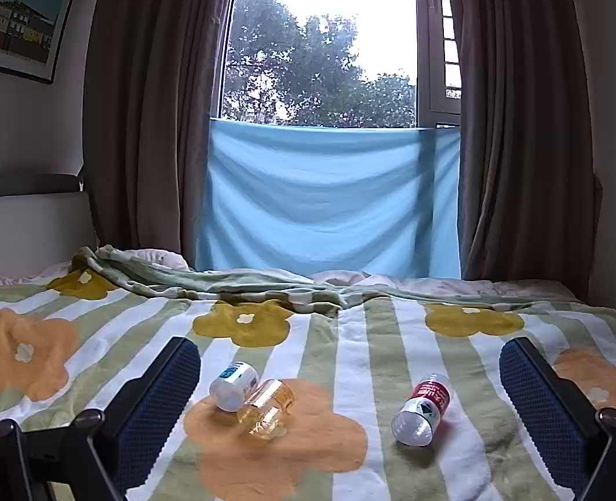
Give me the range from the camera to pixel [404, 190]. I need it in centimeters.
approx. 135.3 centimeters
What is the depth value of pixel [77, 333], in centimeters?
approx. 63.0 centimeters
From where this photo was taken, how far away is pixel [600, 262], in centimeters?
approx. 105.2 centimeters
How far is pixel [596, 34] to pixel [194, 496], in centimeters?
approx. 192.2 centimeters
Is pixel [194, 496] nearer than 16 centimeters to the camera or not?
no
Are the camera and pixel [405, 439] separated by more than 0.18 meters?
yes
